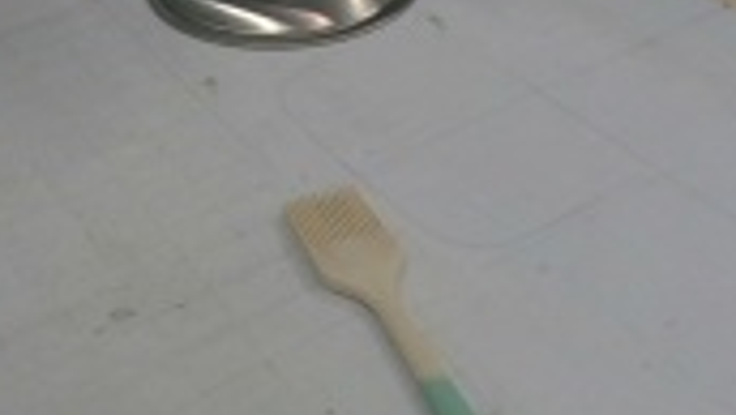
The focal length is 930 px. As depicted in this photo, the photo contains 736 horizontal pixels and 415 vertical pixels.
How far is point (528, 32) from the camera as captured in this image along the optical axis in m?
0.460

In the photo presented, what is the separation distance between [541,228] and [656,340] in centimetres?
6.3

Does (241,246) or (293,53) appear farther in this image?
(293,53)

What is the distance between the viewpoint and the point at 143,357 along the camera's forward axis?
302mm

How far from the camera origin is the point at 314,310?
320 millimetres

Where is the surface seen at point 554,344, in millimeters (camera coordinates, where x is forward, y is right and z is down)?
(309, 61, 45)

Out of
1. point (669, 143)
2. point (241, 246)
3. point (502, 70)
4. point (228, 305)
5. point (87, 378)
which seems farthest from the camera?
point (502, 70)

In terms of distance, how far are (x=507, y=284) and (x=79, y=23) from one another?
26.8 centimetres

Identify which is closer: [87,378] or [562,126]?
[87,378]

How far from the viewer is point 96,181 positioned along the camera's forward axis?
372 millimetres

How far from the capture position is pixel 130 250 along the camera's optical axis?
1.121ft

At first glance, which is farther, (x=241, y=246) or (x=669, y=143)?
(x=669, y=143)

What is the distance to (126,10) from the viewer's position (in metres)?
0.478

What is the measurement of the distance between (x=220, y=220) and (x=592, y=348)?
0.472 feet

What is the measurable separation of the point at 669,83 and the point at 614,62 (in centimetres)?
2.7

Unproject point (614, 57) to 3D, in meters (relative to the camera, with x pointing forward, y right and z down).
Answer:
(0.443, 0.113, -0.069)

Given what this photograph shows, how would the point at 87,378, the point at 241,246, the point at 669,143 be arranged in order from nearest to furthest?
1. the point at 87,378
2. the point at 241,246
3. the point at 669,143

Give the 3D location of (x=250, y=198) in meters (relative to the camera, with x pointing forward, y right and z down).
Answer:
(0.365, -0.047, -0.003)

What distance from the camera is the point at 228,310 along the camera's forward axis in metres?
0.320

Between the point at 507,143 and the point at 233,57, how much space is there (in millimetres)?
139

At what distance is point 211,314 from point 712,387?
0.538 ft

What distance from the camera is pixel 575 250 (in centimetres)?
34.4

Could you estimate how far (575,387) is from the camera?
0.971 ft
